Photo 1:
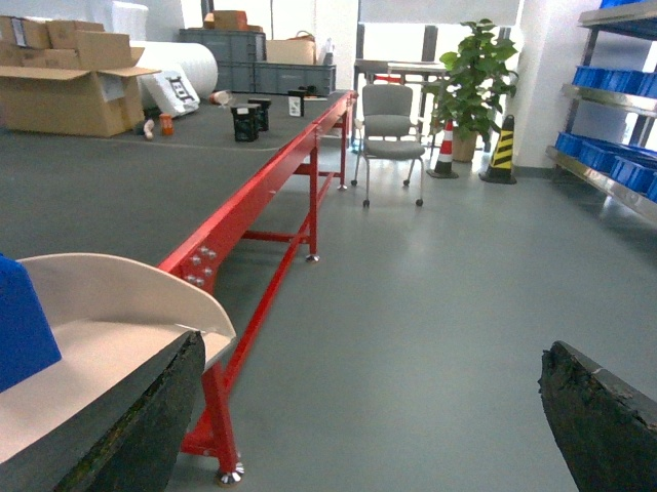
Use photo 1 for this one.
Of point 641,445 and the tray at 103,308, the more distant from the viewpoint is the tray at 103,308.
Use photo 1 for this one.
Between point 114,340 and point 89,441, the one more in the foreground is point 89,441.
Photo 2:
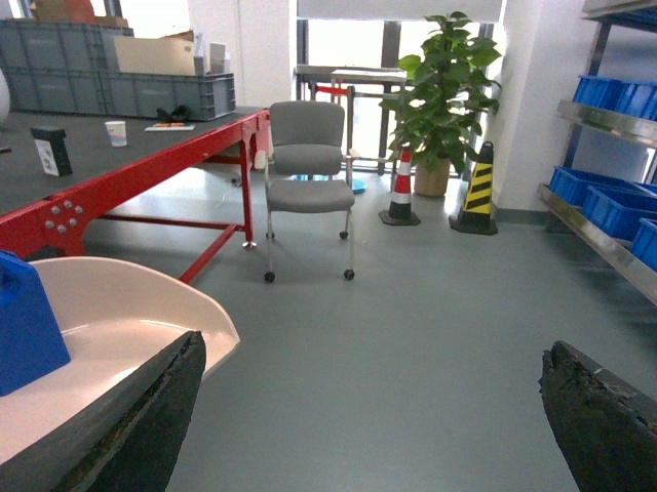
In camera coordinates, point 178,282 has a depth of thirty-three centimetres.
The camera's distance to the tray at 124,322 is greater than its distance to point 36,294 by six centimetres.
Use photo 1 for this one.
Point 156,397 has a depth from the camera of seven centimetres.
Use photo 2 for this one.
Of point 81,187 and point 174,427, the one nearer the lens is point 174,427.
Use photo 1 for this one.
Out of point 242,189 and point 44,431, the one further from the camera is point 242,189.
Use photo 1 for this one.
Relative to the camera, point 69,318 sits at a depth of thirty-three centimetres.
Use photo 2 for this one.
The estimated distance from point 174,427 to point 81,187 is one hundred twenty-five centimetres.
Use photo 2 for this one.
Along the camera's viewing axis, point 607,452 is eight centimetres out.
